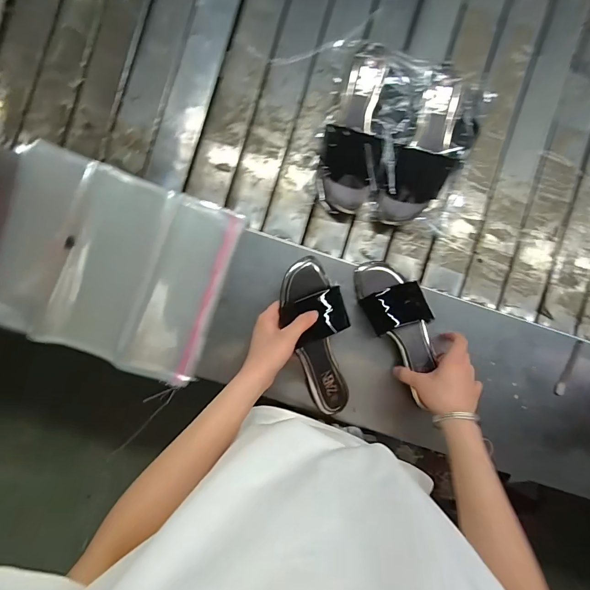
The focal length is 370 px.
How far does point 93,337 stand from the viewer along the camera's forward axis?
0.531 meters

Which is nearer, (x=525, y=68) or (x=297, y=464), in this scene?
(x=297, y=464)

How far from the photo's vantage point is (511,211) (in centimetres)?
58.9

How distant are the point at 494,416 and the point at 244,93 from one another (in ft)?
2.080

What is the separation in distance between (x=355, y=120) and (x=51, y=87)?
46.3 cm

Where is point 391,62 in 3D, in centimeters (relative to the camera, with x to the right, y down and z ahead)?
(13.6, -32.8, 51.7)

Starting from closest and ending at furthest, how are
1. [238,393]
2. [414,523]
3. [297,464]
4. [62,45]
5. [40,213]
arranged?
[414,523], [297,464], [238,393], [40,213], [62,45]

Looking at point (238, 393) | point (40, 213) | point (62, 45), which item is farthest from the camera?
point (62, 45)

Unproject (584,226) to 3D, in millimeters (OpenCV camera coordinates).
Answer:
(465, -111, 588)

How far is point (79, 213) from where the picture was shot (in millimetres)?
512

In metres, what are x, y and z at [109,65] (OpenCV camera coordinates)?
(-0.284, -0.350, 0.558)

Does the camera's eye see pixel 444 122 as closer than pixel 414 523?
No

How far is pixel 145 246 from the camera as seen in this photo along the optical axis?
52.4cm

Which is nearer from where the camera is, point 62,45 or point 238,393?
point 238,393

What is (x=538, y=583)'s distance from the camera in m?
0.334

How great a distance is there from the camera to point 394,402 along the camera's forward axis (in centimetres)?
56.5

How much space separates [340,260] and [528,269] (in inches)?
12.19

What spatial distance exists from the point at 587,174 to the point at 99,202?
2.473 feet

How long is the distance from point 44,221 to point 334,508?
1.677 ft

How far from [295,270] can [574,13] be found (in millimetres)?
607

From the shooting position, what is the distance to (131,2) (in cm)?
55.4

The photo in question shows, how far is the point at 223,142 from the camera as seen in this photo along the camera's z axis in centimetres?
57.0

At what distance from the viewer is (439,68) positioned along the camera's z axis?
51.5 cm
